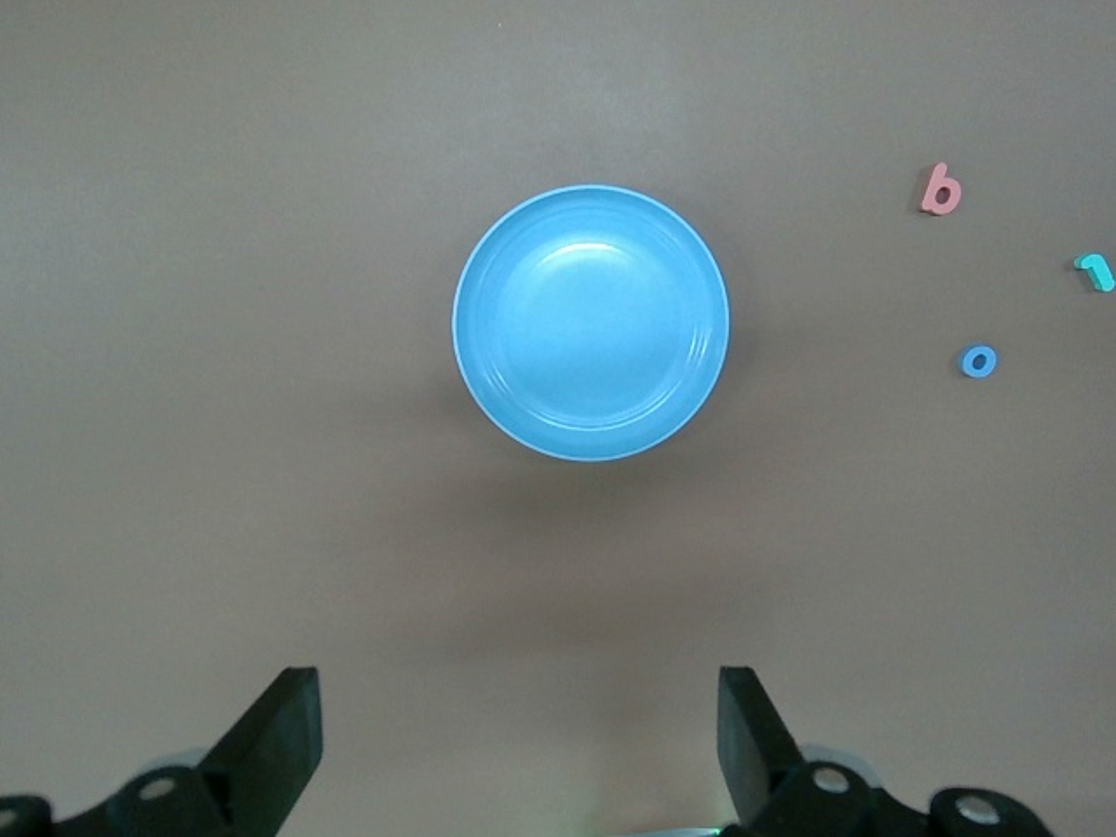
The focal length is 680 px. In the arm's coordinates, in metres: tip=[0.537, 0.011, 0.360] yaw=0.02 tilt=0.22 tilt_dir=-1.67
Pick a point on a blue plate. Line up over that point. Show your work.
Blue plate: at (593, 321)
Where the gripper would land: (561, 361)
Offset right in the picture ≈ 0.025 m
Offset up in the picture ≈ 0.030 m
Picture right, in the arm's axes = (cos(yaw), sin(yaw)) = (cos(0.02), sin(0.02)) = (1.000, 0.020)
Picture up, in the arm's axes = (-sin(yaw), cos(yaw)) = (-0.020, 1.000)
Move = offset right * picture right + offset up * picture up = 0.025 * (1.000, 0.020) + 0.030 * (-0.020, 1.000) = (0.024, 0.030) m
New position = tip + move = (0.537, 0.011) + (0.024, 0.030) = (0.561, 0.041) m
Distance to move = sqrt(0.024^2 + 0.030^2) = 0.038 m
Lined up to begin with (within 0.02 m)? 0.038 >= 0.02, so no
